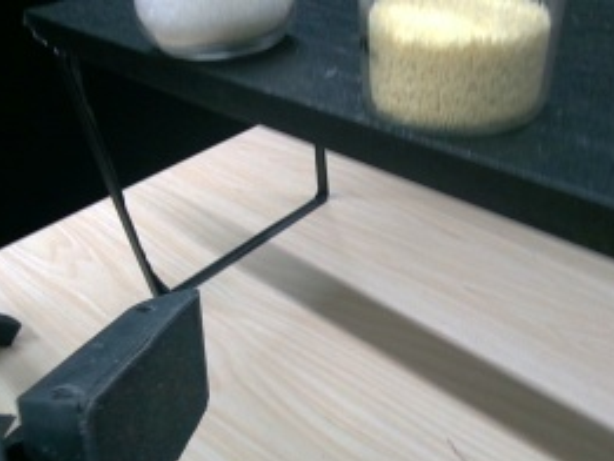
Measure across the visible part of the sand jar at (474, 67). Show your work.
True size ~ 5.5 cm
Opposite edges: (363, 67), (551, 67)
Apparent size = 551 - 363 = 188 px
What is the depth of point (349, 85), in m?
0.183
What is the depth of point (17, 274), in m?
0.456
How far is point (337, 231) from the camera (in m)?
0.486
